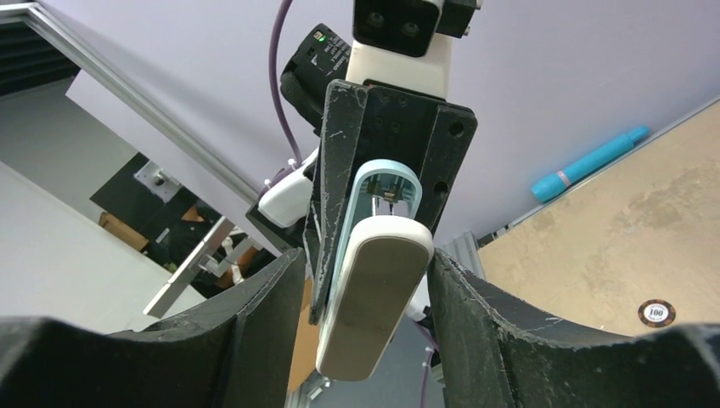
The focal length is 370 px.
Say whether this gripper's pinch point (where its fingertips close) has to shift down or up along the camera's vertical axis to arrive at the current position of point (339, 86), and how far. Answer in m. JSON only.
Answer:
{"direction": "up", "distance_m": 0.088}

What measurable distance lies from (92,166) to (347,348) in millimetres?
3395

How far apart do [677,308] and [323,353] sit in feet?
1.68

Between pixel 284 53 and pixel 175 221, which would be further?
pixel 175 221

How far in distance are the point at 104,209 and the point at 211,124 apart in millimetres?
548

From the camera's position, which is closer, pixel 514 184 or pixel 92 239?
pixel 514 184

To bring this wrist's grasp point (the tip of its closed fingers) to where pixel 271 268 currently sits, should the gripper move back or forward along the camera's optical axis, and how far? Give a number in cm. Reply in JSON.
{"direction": "back", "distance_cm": 2.9}

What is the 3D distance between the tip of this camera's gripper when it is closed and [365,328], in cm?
2.3

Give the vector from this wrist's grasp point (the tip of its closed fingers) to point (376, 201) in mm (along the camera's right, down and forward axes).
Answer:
(6, -29, 9)

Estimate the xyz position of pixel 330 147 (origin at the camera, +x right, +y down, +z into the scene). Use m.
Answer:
(-0.019, -0.032, 0.191)

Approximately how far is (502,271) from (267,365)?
0.69m

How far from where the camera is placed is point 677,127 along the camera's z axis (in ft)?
2.11

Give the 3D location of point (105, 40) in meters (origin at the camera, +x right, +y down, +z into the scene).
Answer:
(-0.485, -0.313, 0.677)

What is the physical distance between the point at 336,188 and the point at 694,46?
778 mm

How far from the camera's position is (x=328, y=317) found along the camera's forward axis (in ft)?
0.53

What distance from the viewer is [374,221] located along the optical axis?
0.12m

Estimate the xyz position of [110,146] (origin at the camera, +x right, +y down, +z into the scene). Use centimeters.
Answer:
(-207.9, -50.6, 296.4)

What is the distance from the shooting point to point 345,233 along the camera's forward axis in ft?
0.55

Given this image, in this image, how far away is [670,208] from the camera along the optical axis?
555 mm

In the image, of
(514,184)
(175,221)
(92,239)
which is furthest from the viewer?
(92,239)

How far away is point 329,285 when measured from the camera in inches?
6.93

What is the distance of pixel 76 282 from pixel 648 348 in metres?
3.08

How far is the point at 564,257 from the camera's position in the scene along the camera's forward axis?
25.13 inches

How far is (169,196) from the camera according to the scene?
1.14 metres

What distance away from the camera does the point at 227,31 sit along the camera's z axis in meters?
0.65

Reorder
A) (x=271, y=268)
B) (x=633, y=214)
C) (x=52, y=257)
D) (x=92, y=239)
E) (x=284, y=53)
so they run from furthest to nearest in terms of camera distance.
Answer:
(x=92, y=239) → (x=52, y=257) → (x=284, y=53) → (x=633, y=214) → (x=271, y=268)

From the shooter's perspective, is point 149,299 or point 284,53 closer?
point 284,53
